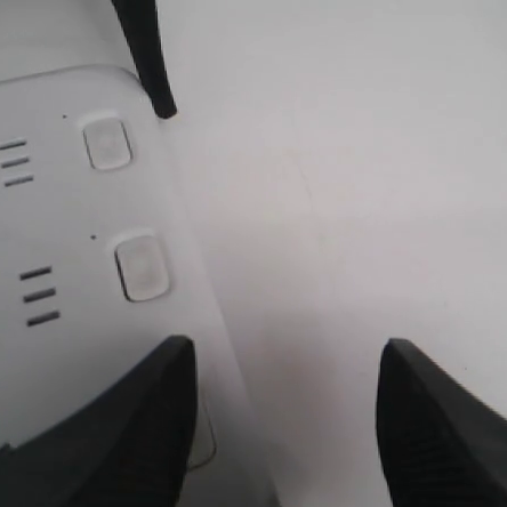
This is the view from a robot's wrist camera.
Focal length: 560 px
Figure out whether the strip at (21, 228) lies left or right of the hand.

left

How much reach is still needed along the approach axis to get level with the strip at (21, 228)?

approximately 3.9 centimetres

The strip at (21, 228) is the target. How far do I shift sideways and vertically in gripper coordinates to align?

6.8 centimetres left; 2.8 centimetres up

